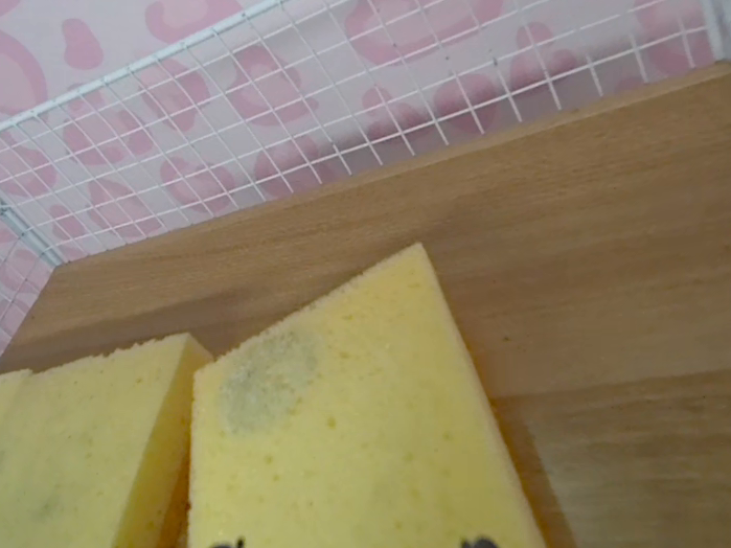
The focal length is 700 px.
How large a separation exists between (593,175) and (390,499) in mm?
105

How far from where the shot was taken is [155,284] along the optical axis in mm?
274

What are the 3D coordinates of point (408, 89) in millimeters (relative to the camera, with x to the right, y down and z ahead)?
(29, -117, 464)

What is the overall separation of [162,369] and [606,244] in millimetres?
124

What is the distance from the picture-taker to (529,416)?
0.525 ft

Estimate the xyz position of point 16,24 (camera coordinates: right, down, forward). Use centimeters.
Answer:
(-24.3, -16.2, 46.4)

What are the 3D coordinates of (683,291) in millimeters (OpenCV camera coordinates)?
(70, 3, 160)

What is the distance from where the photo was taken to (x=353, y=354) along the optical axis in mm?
164

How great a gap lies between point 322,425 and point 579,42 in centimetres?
34.5

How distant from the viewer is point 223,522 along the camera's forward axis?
0.15m

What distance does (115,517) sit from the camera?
0.569 ft

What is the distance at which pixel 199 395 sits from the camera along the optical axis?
181 millimetres

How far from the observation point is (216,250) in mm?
267

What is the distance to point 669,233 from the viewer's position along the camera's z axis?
0.17m

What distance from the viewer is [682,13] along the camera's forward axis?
403 millimetres

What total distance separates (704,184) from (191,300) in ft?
0.55
